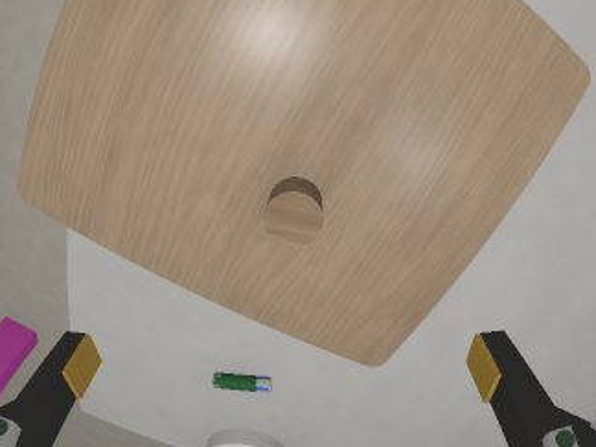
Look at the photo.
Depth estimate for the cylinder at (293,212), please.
Approximately 20.1 centimetres
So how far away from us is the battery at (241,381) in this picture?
Approximately 28.5 centimetres
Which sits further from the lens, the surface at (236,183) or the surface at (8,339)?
The surface at (8,339)
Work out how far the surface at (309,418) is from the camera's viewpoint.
Approximately 32.0 centimetres
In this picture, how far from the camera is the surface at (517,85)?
Approximately 18.9 centimetres
